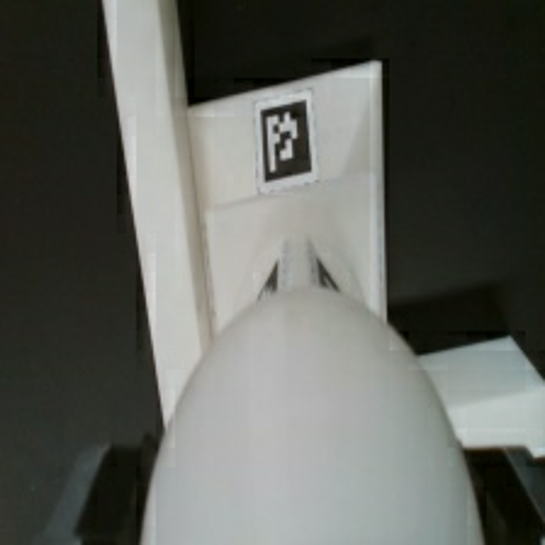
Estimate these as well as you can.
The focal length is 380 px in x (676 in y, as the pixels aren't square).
i need the depth for the spot at (385, 62)
Measure in mm. A rough figure will do.

176 millimetres

In this picture, how far from the camera is the spot at (363, 42)? Measure in mm. A rough figure will do.

174 millimetres

Q: distance between the spot at (79, 30) and the spot at (205, 62)? Measure in mm. A rough figure will do.

57 millimetres

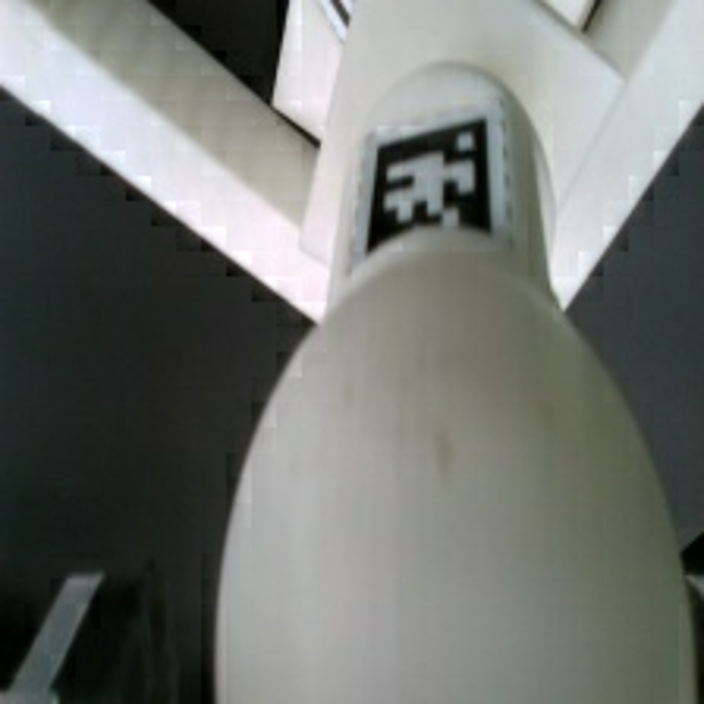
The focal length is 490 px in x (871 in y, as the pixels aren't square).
i need the depth for the spot at (80, 391)
Measure in mm. A rough figure will do.

264 millimetres

In this picture, how far from the camera is the spot at (655, 121)? Measure in mm. A rough figure will do.

144 millimetres

Q: distance between the spot at (617, 218) and the spot at (80, 391)? Measure in mm. A rough figure will do.

255 millimetres

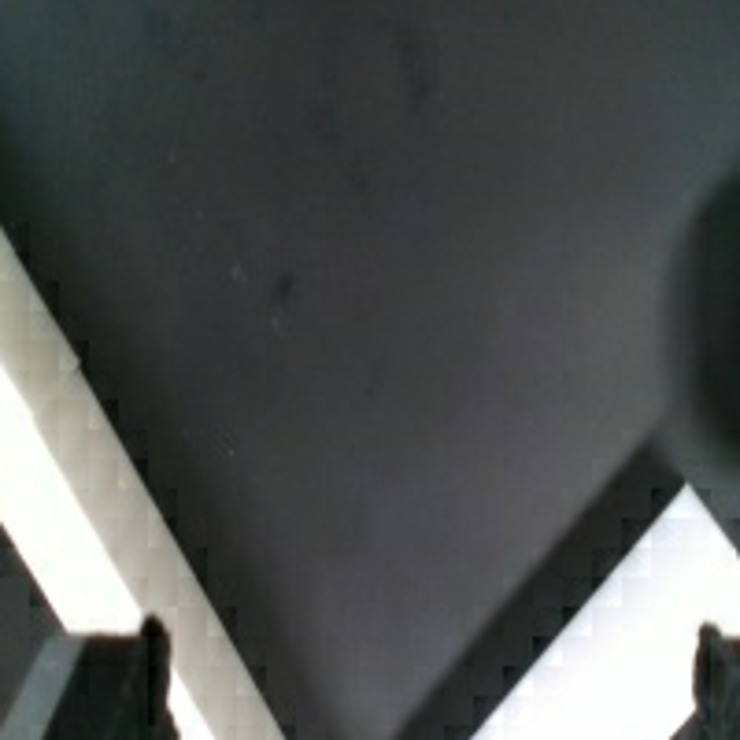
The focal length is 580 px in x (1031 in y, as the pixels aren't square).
i need the depth for the spot at (445, 493)
Measure in mm. A rough figure will do.

208 millimetres

In this picture, how far from the camera is the spot at (556, 360)? Measure in mm. A rough figure will do.

200 millimetres

Q: distance between the spot at (612, 516) and the spot at (445, 493)? Measure in mm. A rough figure will do.

61 millimetres

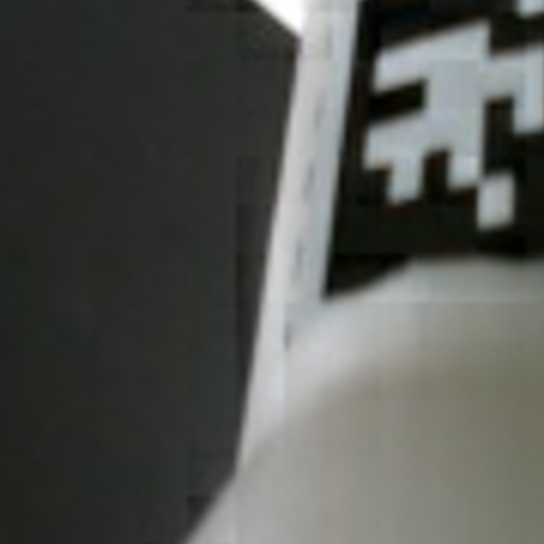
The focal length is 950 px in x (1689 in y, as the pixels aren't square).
i need the depth for the spot at (238, 444)
Measure in mm. A rough figure will do.

304 millimetres

In this picture, how far from the camera is the spot at (27, 540)? Measure in mm. A rough figure will do.

347 millimetres

Q: distance between the spot at (238, 444) and the spot at (105, 450)? Measure in mm. A rough figure will do.

44 millimetres

